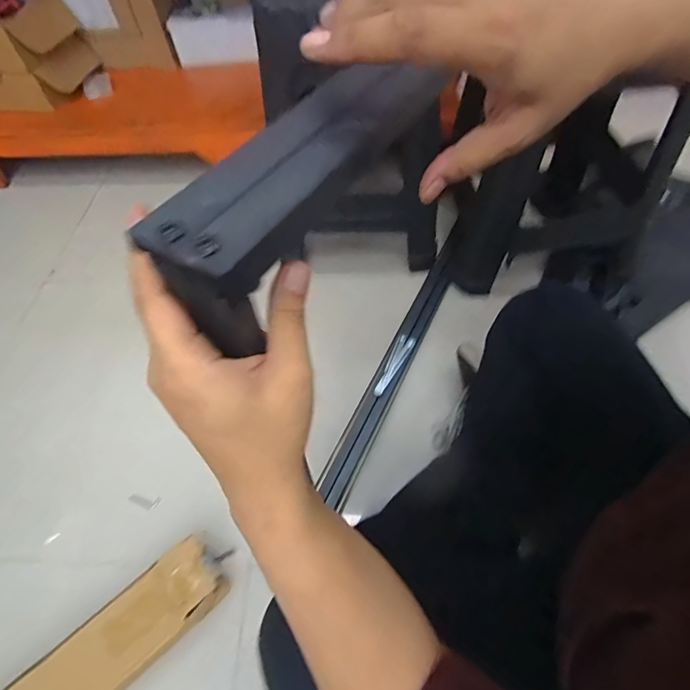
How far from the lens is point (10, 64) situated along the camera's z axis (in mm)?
1118

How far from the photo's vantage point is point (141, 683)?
623 millimetres

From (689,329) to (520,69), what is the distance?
902 millimetres

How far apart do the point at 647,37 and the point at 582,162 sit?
98.0 cm

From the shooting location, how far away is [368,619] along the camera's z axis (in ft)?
0.889

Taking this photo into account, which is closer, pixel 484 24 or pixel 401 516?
pixel 484 24

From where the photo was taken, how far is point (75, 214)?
3.940 feet

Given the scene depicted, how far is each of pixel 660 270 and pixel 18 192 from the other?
5.797 feet

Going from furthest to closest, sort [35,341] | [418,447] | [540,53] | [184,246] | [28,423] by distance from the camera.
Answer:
[35,341]
[28,423]
[418,447]
[540,53]
[184,246]

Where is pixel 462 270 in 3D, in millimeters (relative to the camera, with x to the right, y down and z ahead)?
(260, -166, 930)

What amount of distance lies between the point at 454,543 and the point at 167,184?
46.52 inches

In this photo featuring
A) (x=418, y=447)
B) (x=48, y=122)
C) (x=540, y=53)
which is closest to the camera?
(x=540, y=53)

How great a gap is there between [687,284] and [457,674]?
104.9cm

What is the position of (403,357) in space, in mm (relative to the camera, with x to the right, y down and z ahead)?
(114, 25, 817)

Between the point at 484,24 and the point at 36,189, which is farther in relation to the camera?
the point at 36,189

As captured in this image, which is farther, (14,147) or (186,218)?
(14,147)

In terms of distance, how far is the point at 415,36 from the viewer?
185 millimetres

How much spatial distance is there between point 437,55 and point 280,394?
174 millimetres

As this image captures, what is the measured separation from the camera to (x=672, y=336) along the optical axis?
2.774 ft

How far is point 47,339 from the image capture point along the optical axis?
958 millimetres

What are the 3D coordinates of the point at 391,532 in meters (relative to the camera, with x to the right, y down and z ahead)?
(0.060, 0.242, 0.539)

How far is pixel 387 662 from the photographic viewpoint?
267 millimetres

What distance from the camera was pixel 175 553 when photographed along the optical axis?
0.593m
